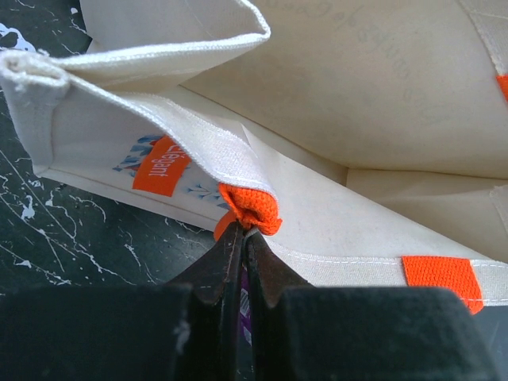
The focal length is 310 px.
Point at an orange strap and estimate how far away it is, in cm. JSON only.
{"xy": [425, 271], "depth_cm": 17.5}
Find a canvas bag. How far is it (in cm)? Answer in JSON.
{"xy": [359, 236], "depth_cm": 18.0}
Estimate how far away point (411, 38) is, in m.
0.187
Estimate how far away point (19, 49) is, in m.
0.273
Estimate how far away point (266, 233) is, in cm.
12.8
